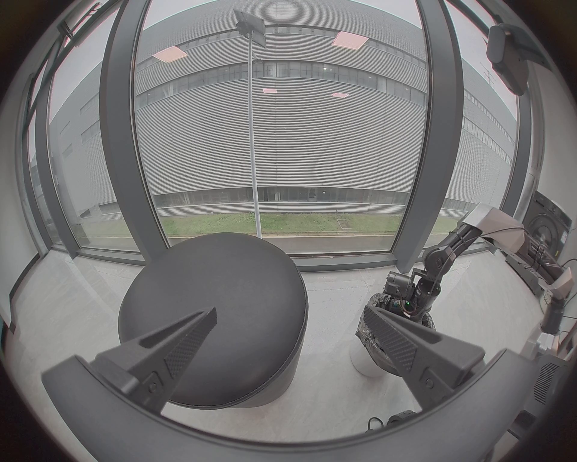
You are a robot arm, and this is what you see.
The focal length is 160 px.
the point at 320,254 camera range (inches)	34.2
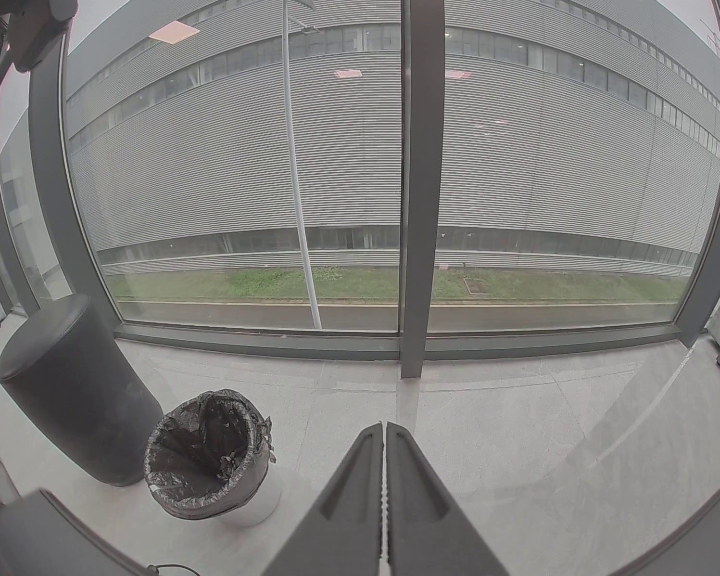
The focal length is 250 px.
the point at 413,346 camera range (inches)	26.9
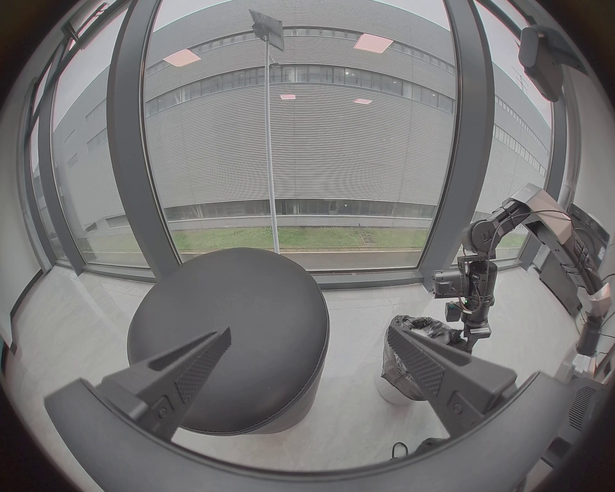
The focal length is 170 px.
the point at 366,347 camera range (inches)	22.2
